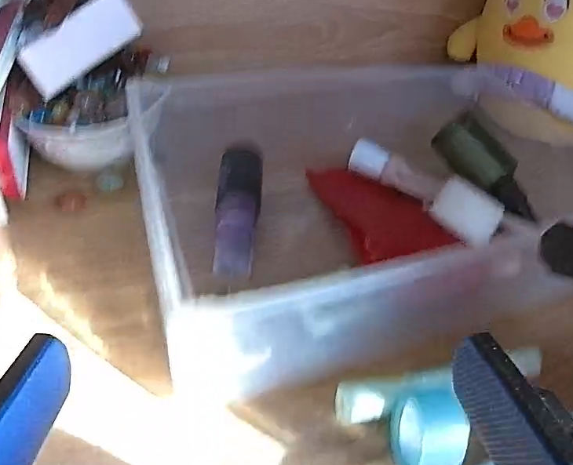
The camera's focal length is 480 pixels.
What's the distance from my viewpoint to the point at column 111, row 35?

Around 256 mm.

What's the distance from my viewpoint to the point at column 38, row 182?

Around 299 mm.

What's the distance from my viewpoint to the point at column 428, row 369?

Around 227 mm.

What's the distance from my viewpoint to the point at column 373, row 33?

Around 409 mm.

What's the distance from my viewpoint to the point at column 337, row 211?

Around 287 mm.

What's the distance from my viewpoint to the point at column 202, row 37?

Around 352 mm.

